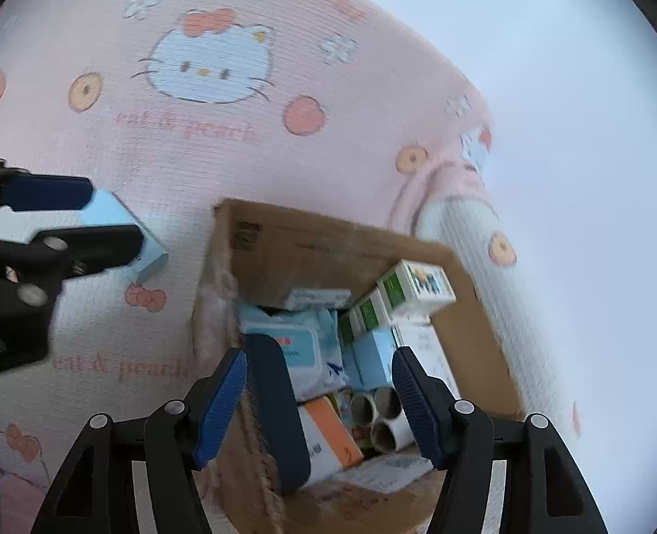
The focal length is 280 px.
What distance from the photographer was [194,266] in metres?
0.346

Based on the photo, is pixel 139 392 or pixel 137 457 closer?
pixel 137 457

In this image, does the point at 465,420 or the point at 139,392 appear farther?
the point at 139,392

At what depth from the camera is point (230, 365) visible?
0.095m

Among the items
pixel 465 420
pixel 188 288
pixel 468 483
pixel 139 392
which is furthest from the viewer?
pixel 188 288

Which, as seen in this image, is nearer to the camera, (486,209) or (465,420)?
(465,420)

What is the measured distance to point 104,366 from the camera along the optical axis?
21.9 centimetres

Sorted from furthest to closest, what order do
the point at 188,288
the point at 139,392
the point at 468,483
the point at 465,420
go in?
the point at 188,288 → the point at 139,392 → the point at 465,420 → the point at 468,483

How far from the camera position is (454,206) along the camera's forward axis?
1.132 feet

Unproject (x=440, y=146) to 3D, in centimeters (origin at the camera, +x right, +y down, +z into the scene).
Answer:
(18.3, -19.7, 40.0)

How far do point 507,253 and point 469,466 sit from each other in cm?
33.0

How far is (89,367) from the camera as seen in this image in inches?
8.15

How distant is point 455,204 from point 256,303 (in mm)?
283

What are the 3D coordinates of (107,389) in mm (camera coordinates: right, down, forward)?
(-236, 130, 208)

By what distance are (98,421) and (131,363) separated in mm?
248

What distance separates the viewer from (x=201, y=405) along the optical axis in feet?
0.230

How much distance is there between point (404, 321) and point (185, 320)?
0.838 feet

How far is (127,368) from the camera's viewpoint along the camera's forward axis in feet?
0.768

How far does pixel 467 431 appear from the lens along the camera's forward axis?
5.9 centimetres

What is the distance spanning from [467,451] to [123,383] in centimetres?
31.8

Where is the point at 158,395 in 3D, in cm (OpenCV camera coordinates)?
(-18.2, 13.8, 23.6)

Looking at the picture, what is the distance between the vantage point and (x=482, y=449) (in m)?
0.052
